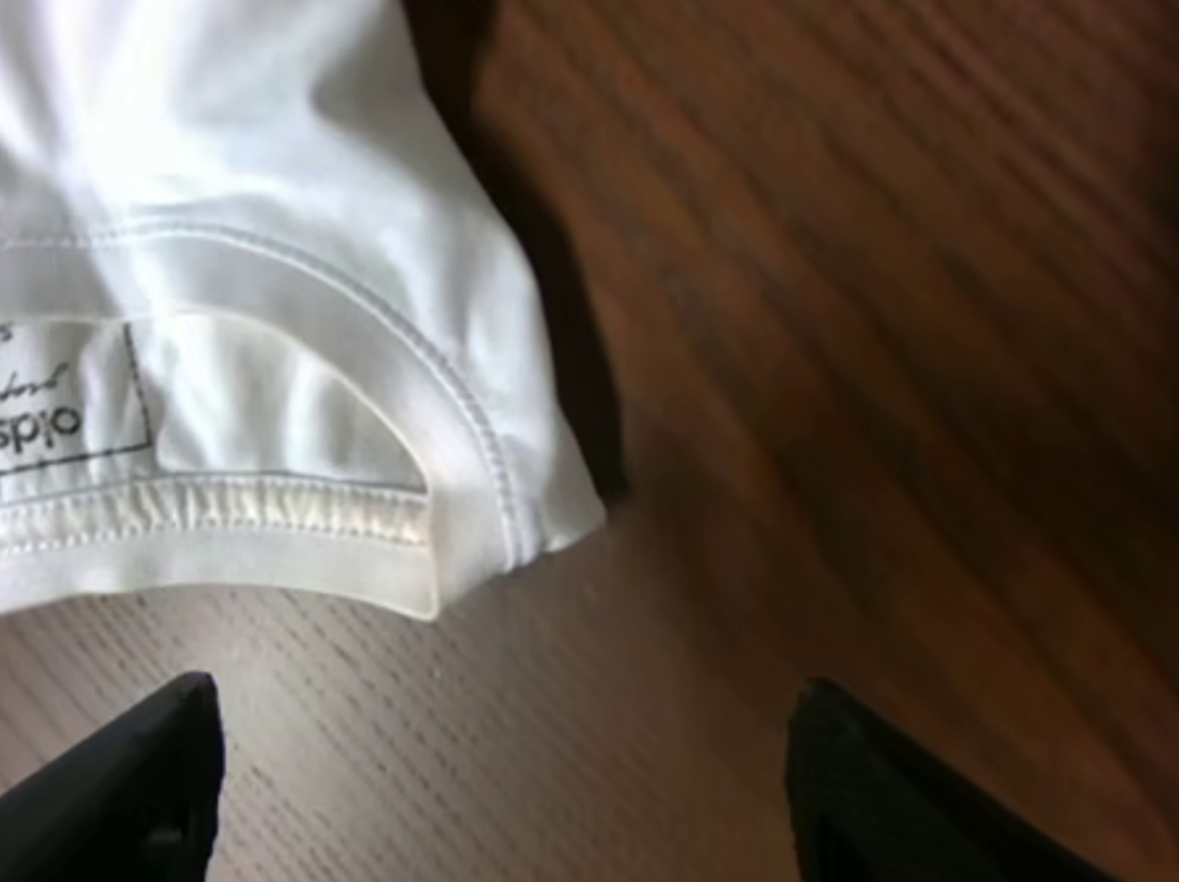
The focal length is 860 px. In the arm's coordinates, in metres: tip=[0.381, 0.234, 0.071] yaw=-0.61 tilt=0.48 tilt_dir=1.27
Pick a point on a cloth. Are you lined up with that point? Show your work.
Cloth: pixel (101, 269)
Going straight down, the gripper lands at: (567, 614)
Error right in the picture ≈ -0.085 m
Error up in the picture ≈ 0.067 m
Picture right, in the arm's axes = (cos(yaw), sin(yaw)) = (cos(-0.61), sin(-0.61)) = (0.820, -0.573)
Picture up, in the arm's axes = (-sin(yaw), cos(yaw)) = (0.573, 0.820)
Move = error right × picture right + error up × picture up = -0.085 × (0.820, -0.573) + 0.067 × (0.573, 0.820) = (-0.031, 0.104) m
Target = tip + move = (0.381, 0.234) + (-0.031, 0.104) = (0.350, 0.338) m
Distance to move = √((-0.031)² + 0.104²) = 0.109 m
Lined up (within 0.02 m)? 0.109 ≥ 0.02, so no
